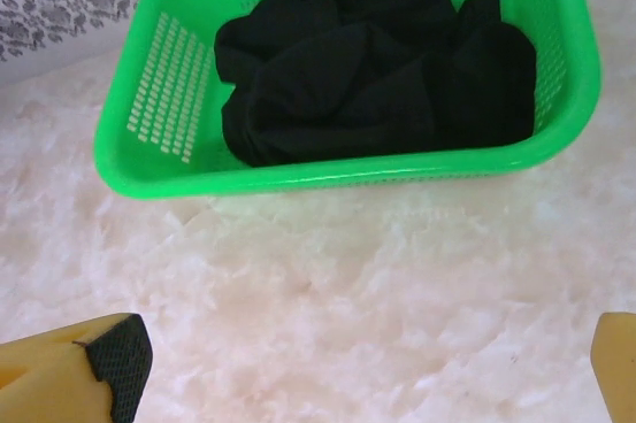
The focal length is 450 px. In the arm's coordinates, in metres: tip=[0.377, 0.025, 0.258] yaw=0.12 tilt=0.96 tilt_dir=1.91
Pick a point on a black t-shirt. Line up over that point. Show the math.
Black t-shirt: pixel (368, 68)
Spot straight below the gripper: (477, 376)
Offset right in the image ≈ -0.046 m
Offset up in the image ≈ 0.202 m
Image right, in the arm's axes = (cos(yaw), sin(yaw)) = (cos(0.12), sin(0.12)) = (0.993, 0.120)
Image up, in the arm's axes = (-sin(yaw), cos(yaw)) = (-0.120, 0.993)
Move = offset right * image right + offset up * image up = -0.046 * (0.993, 0.120) + 0.202 * (-0.120, 0.993) = (-0.070, 0.195) m
New position = tip + move = (0.377, 0.025) + (-0.070, 0.195) = (0.307, 0.220) m
Distance to move = sqrt((-0.070)^2 + 0.195^2) = 0.207 m
Lined up before the move (within 0.02 m)? 0.207 >= 0.02, so no
